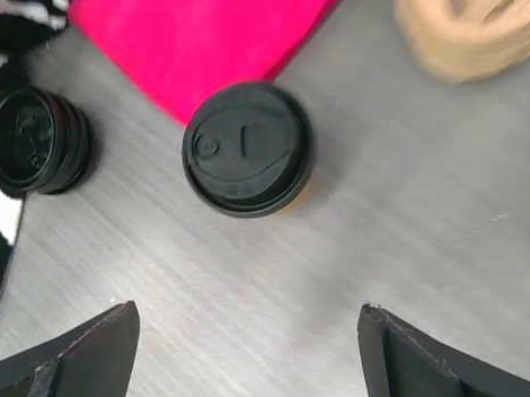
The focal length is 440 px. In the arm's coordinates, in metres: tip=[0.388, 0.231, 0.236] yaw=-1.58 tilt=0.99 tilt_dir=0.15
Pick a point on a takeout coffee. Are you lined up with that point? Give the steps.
Takeout coffee: pixel (247, 148)
Spot straight below the gripper: (315, 310)
Gap right in the picture ≈ -0.030 m
Gap up in the picture ≈ 0.101 m
Picture right, in the arm's axes = (cos(yaw), sin(yaw)) = (cos(-1.58), sin(-1.58)) = (-0.009, -1.000)
Picture up, in the arm's axes = (-sin(yaw), cos(yaw)) = (1.000, -0.009)
Move = gap right × picture right + gap up × picture up = -0.030 × (-0.009, -1.000) + 0.101 × (1.000, -0.009) = (0.101, 0.029) m
Goal = tip + move = (0.388, 0.231) + (0.101, 0.029) = (0.489, 0.260) m
Length of the move = √(0.101² + 0.029²) = 0.105 m
Lined up (within 0.02 m)? 0.105 ≥ 0.02, so no
